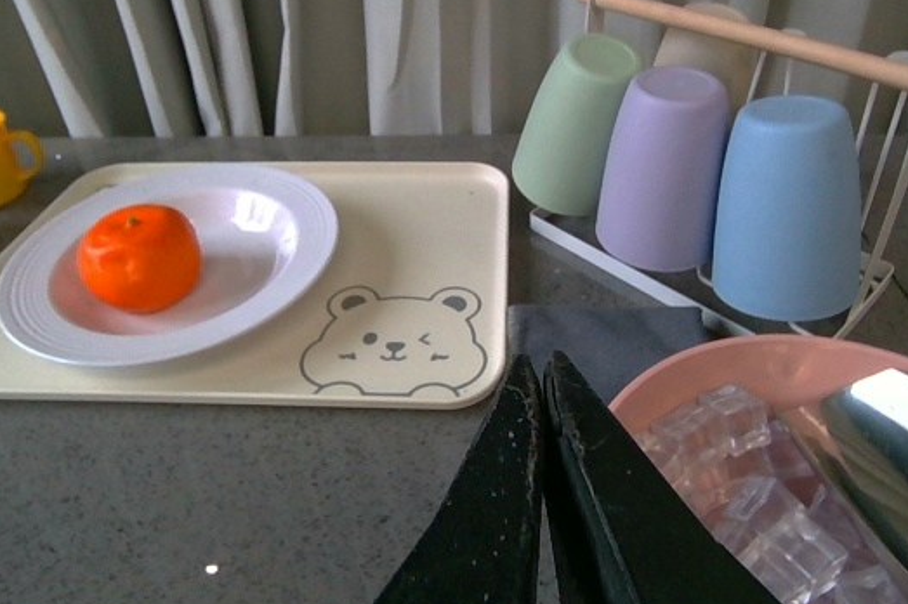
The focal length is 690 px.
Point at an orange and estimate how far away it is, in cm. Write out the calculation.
Location: (139, 257)
Endpoints: (120, 210), (159, 309)
Span in the image = √((159 - 120)² + (309 - 210)²) = 106 px
Physical span ≈ 7.0 cm
Depth = focal length · physical span / span in the image = 690 · 7.0 / 106 = 45.6 cm
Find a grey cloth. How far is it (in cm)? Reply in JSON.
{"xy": [613, 344], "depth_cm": 41.4}
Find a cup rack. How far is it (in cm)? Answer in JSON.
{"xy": [898, 72], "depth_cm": 36.0}
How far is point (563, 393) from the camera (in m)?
0.087
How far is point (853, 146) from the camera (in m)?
0.346
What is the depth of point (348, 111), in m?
0.692
